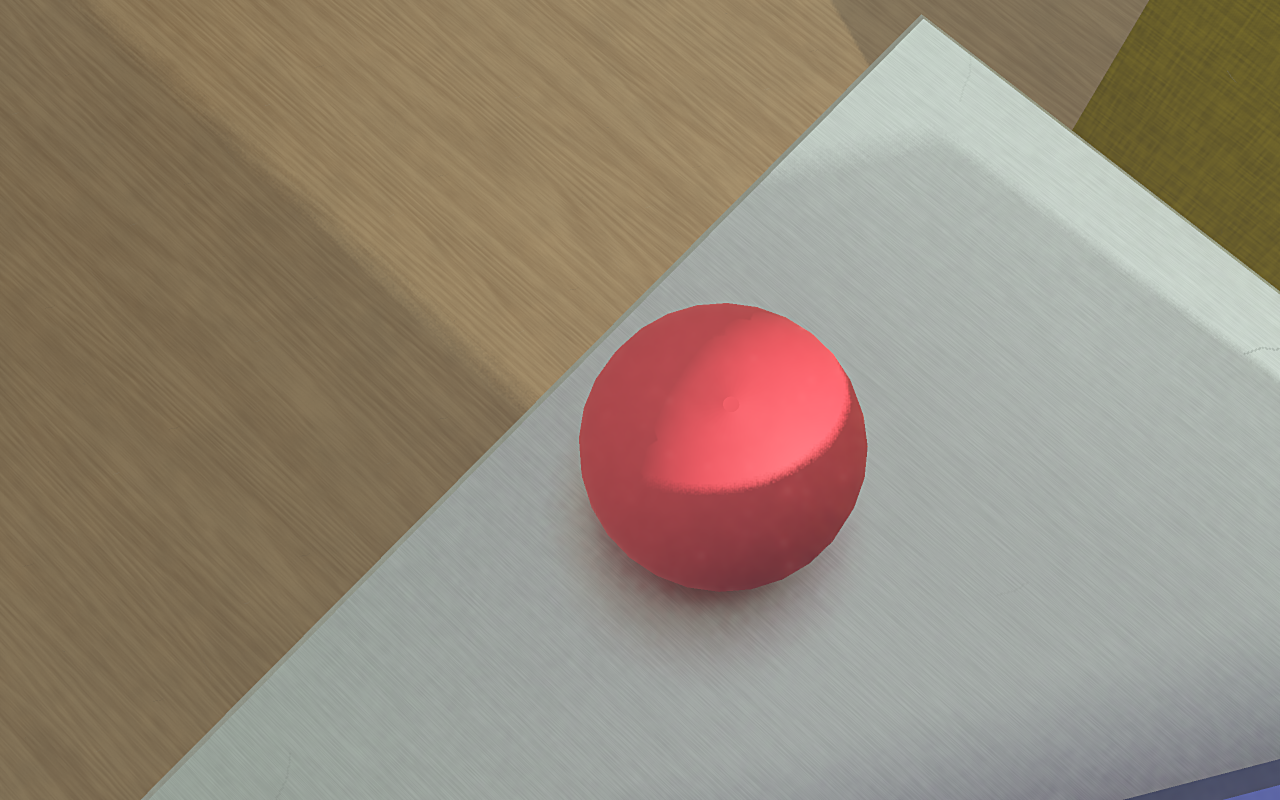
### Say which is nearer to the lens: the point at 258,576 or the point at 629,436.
the point at 629,436

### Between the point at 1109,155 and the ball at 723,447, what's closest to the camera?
the ball at 723,447

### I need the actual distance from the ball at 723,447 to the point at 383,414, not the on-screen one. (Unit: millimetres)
960 millimetres

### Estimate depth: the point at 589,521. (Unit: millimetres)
393 millimetres

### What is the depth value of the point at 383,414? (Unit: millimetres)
1258 millimetres

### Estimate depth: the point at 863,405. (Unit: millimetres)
402 millimetres

